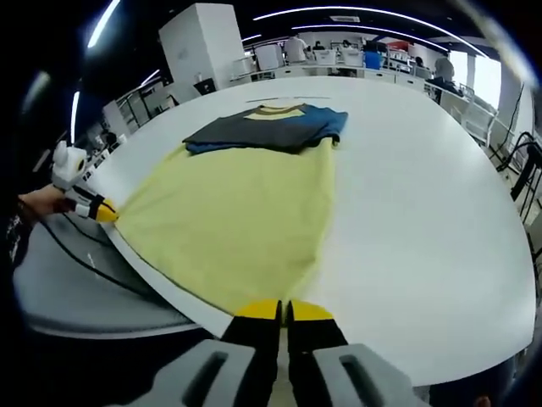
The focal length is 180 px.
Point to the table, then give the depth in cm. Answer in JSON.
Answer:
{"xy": [423, 195], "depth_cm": 15.2}

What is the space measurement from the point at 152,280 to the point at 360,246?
205 mm

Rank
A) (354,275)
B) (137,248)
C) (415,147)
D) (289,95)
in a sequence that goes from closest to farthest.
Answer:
1. (354,275)
2. (137,248)
3. (415,147)
4. (289,95)

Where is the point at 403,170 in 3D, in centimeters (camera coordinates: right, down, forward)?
(15.6, -5.9, 18.3)

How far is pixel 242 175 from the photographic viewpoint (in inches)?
8.54

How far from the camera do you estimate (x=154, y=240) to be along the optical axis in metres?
0.173

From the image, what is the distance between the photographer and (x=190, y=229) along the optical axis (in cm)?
17.3

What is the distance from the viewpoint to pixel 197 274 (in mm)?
138

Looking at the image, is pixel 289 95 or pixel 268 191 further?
pixel 289 95

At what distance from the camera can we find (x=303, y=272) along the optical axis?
0.411 ft

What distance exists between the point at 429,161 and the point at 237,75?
2.940 m

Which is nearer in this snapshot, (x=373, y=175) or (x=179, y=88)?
(x=373, y=175)

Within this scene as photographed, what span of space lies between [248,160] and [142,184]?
0.235 meters

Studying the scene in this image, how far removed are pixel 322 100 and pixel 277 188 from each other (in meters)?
0.389

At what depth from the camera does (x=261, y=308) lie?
93 mm

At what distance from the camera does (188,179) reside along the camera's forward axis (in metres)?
0.239

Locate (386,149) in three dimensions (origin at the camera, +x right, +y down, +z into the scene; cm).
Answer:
(15.5, -9.8, 21.5)

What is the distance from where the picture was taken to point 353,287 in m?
0.114
